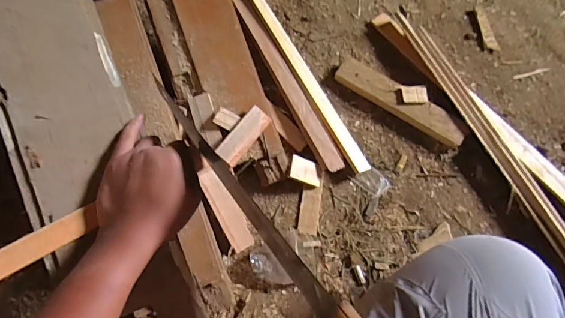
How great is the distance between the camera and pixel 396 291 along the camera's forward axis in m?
0.442

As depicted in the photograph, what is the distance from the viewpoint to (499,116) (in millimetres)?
684

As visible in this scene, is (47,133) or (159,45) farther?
(159,45)

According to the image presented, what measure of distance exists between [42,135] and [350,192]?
0.450m

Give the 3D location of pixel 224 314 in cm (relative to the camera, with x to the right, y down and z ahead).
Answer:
(-8.7, 23.2, 55.1)

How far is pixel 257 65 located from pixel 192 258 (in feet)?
1.223

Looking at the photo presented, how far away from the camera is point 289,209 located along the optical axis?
615 mm

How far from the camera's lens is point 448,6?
2.553 feet

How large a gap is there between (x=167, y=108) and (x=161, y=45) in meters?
0.121

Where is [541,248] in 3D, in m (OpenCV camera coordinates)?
(0.420, 0.144, 0.600)

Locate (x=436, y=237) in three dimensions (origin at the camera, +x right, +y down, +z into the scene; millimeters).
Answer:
(253, 129, 606)

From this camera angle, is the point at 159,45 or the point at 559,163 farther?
the point at 559,163

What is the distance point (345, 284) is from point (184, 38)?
464mm

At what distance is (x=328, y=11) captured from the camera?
2.480 ft

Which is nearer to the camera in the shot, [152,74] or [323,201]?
[152,74]

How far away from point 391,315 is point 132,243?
29.6cm

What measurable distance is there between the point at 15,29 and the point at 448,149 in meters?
0.656

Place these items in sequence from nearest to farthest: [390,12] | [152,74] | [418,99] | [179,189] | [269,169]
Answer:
1. [179,189]
2. [152,74]
3. [269,169]
4. [418,99]
5. [390,12]

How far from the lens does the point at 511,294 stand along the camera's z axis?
1.329 feet

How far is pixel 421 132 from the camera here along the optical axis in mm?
667

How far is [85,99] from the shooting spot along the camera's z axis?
42.6 centimetres

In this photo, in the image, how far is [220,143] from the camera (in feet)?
1.851

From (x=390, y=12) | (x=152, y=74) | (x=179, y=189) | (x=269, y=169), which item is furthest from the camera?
(x=390, y=12)
